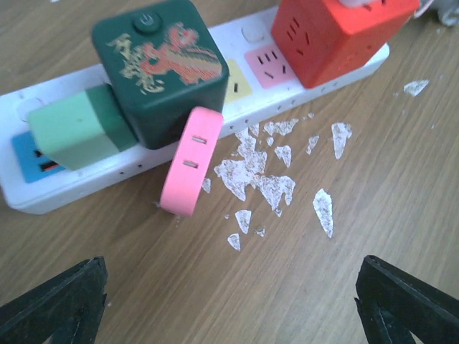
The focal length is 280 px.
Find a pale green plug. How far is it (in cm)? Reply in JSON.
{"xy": [75, 129], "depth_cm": 14.0}
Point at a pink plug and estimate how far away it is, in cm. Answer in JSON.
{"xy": [190, 161], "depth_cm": 13.3}
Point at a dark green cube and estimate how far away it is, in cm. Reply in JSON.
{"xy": [161, 72], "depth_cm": 13.5}
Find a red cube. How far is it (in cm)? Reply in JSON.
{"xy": [330, 36], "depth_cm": 16.5}
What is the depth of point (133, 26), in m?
0.139
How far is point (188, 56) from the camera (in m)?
0.138
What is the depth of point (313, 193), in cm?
22.1
